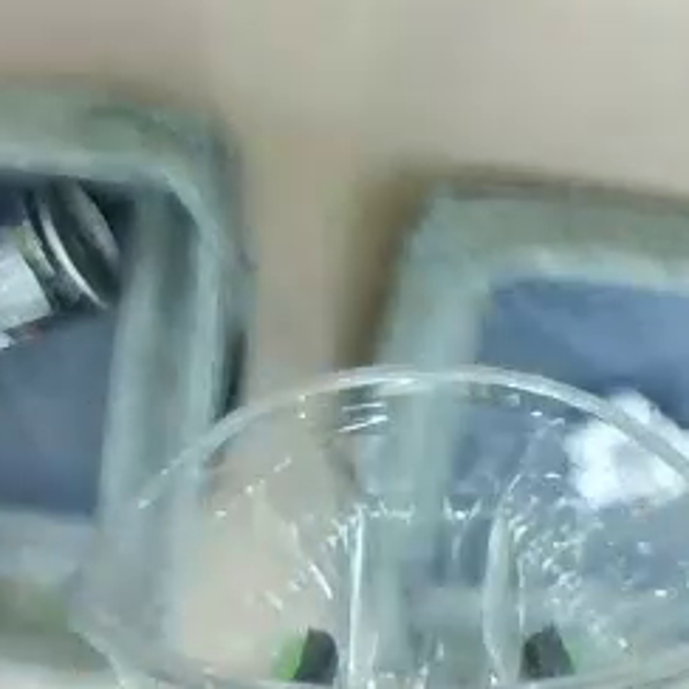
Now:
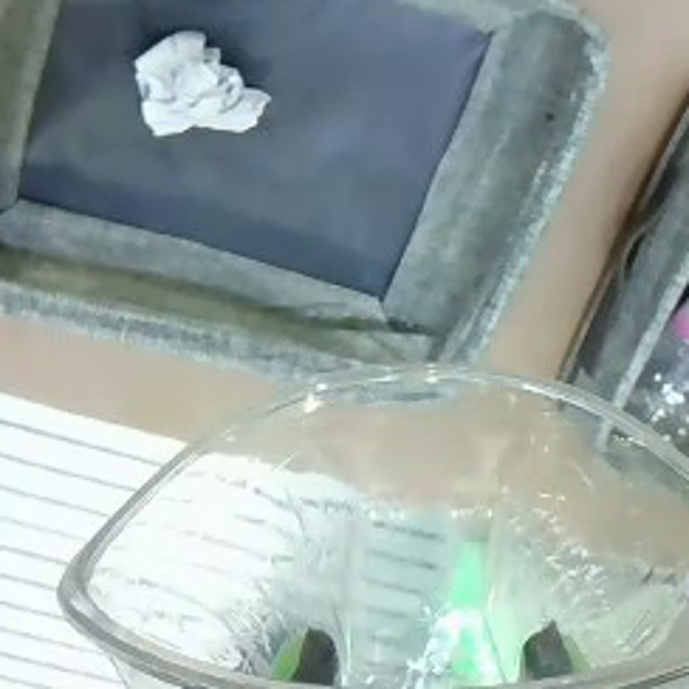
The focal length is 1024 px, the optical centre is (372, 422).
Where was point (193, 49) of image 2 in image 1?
[636, 416]
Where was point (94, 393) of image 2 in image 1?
out of view
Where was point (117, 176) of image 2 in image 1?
hidden
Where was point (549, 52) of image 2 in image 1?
out of view
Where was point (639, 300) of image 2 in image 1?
out of view
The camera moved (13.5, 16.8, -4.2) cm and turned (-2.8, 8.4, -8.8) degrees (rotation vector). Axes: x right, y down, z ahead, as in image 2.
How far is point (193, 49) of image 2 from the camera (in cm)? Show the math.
Match in image 1: (636, 416)
Lens distortion: too large to triangulate
Depth by eye ≈ 46.4 cm
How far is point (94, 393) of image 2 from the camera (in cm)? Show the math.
Match in image 1: out of view, so can't triangulate
Depth by eye ≈ 58.7 cm
